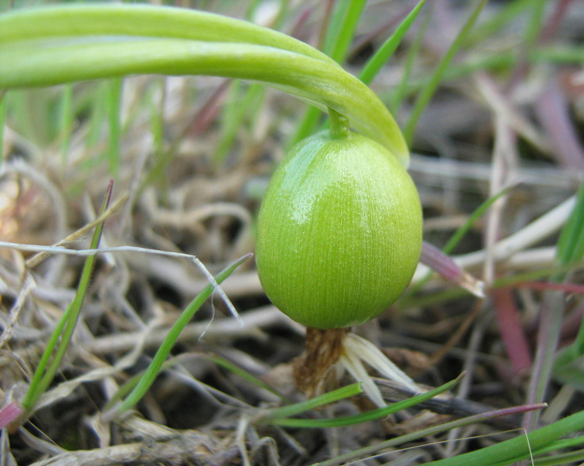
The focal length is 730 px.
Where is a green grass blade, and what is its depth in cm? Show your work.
Position in the image: (63, 325)
Opposite edges: (28, 410), (111, 183)
Apparent span = sqrt((111 - 28)^2 + (410 - 183)^2) = 242 px
True span: about 1.9 cm
Distance from the camera = focal length * true span / apparent span = 730 * 1.9 / 242 = 5.7 cm
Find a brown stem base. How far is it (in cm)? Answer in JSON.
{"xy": [318, 359], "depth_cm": 5.9}
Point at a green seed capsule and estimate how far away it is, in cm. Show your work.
Position in the image: (338, 231)
Opposite edges: (320, 328), (354, 133)
Apparent span = sqrt((354 - 320)^2 + (328 - 133)^2) = 198 px
True span: about 1.4 cm
Distance from the camera = focal length * true span / apparent span = 730 * 1.4 / 198 = 5.2 cm
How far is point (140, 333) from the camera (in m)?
0.068
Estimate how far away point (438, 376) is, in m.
0.069
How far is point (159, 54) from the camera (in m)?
0.043
